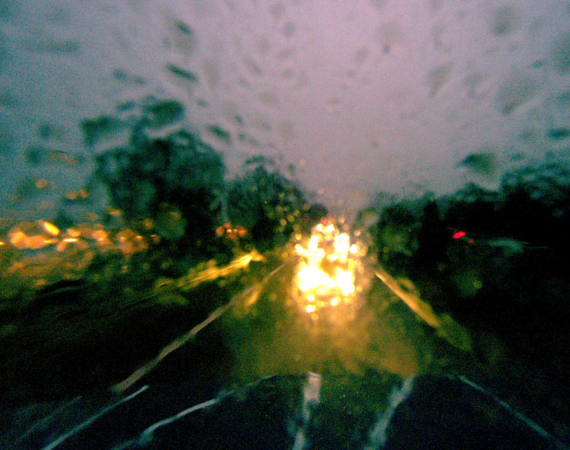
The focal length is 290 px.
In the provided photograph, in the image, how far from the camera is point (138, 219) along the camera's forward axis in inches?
419

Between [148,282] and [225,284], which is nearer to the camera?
[225,284]

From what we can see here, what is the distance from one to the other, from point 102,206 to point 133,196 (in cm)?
140

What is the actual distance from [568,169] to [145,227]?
16.2 meters

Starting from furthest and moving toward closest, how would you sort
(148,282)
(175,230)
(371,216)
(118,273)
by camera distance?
(118,273)
(148,282)
(371,216)
(175,230)

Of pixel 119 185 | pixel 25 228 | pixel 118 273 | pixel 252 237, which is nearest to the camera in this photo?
pixel 119 185

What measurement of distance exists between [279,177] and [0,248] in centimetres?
3569

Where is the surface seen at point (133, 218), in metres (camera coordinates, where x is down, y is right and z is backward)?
(-0.21, -5.23, -10.67)

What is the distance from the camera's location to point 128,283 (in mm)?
20164

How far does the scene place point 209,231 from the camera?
9612 mm

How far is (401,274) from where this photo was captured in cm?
875

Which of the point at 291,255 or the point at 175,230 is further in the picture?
the point at 291,255

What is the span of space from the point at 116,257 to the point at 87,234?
42.3ft

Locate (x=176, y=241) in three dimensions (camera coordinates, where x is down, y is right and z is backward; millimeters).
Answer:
(551, -3448, -9665)

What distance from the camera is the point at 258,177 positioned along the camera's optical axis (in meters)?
25.3

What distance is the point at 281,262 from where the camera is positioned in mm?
14926

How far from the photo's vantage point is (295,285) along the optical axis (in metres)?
8.71

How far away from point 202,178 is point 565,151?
14000 millimetres

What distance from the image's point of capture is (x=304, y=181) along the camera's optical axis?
3512 centimetres

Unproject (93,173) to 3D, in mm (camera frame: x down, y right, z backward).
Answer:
(-1810, -6695, -10993)

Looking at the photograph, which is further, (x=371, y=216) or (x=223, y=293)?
(x=371, y=216)

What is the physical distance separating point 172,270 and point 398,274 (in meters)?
8.44

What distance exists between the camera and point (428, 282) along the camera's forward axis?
289 inches
